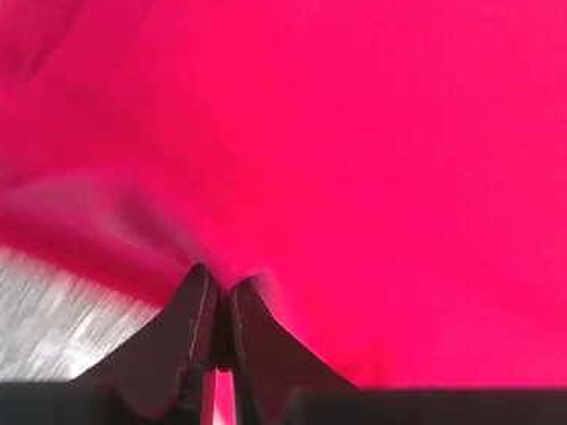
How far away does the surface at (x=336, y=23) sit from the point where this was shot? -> 0.188 m
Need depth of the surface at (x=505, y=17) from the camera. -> 0.197 m
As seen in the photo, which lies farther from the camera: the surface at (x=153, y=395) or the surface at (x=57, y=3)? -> the surface at (x=57, y=3)
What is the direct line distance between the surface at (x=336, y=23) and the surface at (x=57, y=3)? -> 0.086 m
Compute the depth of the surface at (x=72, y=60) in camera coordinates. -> 0.181 m
